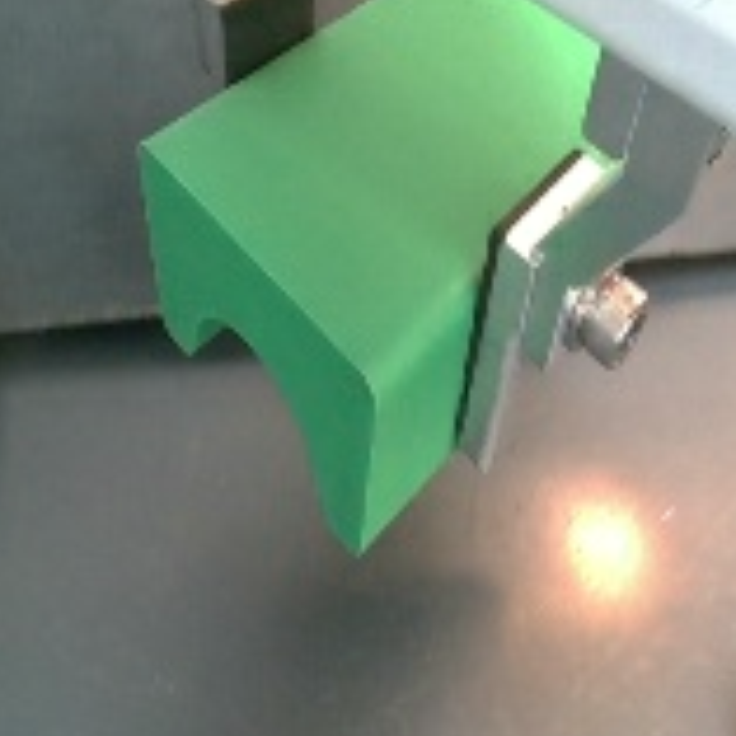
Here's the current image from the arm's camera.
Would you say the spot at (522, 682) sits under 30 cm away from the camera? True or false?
True

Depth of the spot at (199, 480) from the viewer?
~21.8 cm

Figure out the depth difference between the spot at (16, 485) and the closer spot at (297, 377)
~8.4 cm

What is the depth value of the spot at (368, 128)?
~14.4 cm

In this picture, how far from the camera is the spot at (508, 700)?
~19.1 cm

